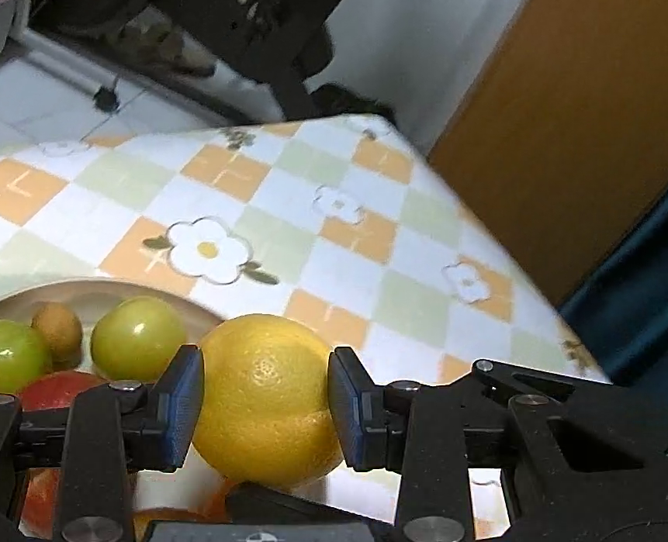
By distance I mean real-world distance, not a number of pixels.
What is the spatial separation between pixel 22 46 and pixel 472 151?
1026 millimetres

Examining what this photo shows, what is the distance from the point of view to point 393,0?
1222mm

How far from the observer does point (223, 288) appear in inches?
13.53

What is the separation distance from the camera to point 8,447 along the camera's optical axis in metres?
0.079

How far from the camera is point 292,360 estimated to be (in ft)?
0.509

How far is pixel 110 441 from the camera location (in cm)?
8.2

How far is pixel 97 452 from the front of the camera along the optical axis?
0.257 feet

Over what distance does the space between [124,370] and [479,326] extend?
0.260m

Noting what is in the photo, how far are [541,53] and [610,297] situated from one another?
40.1 cm

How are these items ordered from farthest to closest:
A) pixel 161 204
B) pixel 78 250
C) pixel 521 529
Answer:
1. pixel 161 204
2. pixel 78 250
3. pixel 521 529

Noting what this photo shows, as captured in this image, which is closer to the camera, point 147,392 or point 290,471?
point 147,392

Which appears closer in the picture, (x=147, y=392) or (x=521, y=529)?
(x=521, y=529)

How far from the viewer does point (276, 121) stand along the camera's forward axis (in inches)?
52.69

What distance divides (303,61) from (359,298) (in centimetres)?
86.2

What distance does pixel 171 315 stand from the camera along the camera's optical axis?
0.263 meters

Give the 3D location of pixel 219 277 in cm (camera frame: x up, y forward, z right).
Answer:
(-0.4, 34.9, -6.9)

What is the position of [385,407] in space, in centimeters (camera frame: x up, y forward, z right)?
(-2.8, 11.7, 1.1)

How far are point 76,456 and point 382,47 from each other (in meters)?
1.358

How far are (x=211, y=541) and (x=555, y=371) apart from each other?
402 millimetres

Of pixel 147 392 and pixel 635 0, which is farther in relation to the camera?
pixel 635 0

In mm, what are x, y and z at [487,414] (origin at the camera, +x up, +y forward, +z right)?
(-28, 106, 30)

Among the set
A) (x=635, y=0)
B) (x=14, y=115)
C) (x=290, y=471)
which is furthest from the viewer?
(x=14, y=115)

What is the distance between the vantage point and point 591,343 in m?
0.867
